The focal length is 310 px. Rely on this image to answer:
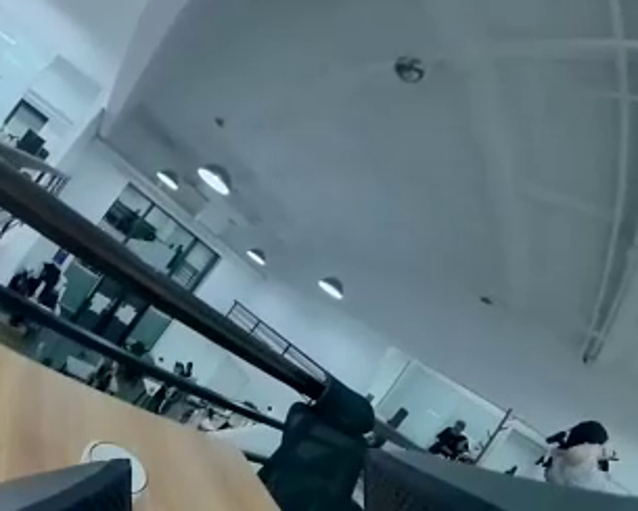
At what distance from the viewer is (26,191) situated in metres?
0.47

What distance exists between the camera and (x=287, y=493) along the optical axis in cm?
93.6

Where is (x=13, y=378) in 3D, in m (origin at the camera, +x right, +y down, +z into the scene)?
(-0.482, 0.186, 0.332)

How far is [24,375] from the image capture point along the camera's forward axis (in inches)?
14.06

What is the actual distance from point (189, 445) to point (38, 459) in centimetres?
38.1

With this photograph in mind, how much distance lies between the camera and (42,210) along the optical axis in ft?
1.61

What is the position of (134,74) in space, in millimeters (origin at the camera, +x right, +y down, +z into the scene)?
(-1561, -1723, 2426)

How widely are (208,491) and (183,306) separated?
0.45 meters

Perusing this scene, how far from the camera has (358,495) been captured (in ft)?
3.86

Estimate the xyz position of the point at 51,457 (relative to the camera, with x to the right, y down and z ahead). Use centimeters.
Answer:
(-34.7, 26.6, 26.9)

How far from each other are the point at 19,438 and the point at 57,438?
0.213 feet

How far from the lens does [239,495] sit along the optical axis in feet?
1.76

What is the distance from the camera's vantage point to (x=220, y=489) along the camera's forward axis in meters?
0.51

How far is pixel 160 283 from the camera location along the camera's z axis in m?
0.69

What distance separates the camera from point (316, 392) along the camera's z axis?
115.0 centimetres
